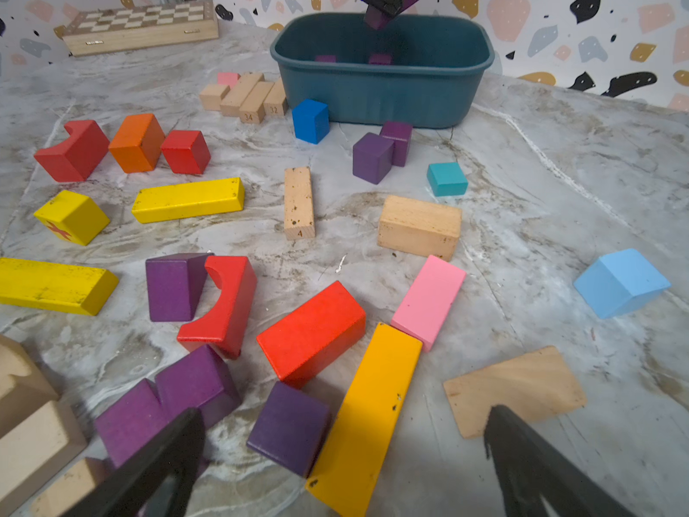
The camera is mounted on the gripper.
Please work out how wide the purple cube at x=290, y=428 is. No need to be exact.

3 cm

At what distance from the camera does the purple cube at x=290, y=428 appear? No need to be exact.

14 cm

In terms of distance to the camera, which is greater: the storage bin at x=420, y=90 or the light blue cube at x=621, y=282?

the storage bin

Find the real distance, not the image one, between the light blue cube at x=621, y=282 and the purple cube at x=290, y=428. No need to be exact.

21 cm

